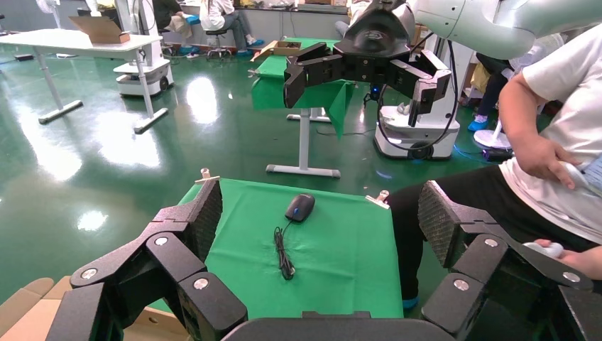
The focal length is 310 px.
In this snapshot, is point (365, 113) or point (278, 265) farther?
point (365, 113)

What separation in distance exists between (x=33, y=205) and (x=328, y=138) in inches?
73.98

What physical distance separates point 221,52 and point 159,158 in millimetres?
2735

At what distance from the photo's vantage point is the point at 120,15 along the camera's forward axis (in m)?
2.576

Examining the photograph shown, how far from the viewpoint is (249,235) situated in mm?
703

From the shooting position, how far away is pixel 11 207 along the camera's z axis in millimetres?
1647

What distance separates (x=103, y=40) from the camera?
2188mm

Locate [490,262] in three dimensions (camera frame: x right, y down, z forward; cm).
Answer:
(5.8, 2.7, 9.4)

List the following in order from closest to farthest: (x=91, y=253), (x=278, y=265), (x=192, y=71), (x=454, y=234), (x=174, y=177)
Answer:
(x=454, y=234) → (x=278, y=265) → (x=91, y=253) → (x=174, y=177) → (x=192, y=71)

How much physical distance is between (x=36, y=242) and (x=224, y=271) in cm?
139.4

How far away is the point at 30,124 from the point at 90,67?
1.581 m

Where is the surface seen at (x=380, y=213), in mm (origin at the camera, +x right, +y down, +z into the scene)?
(200, 100, 785)

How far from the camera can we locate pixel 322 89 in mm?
1535

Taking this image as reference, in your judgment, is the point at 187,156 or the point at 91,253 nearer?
the point at 91,253

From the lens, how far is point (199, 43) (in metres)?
4.385

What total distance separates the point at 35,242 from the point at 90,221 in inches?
9.15

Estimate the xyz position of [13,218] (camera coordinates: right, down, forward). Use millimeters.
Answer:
(-1483, 228, 1577)

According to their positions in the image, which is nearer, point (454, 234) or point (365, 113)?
point (454, 234)

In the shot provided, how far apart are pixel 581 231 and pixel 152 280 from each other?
2.598ft

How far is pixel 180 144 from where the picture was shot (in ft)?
7.419

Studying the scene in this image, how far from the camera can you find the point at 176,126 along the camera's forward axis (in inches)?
98.46

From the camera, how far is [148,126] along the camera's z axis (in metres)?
2.470

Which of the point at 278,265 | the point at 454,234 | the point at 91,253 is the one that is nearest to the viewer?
the point at 454,234
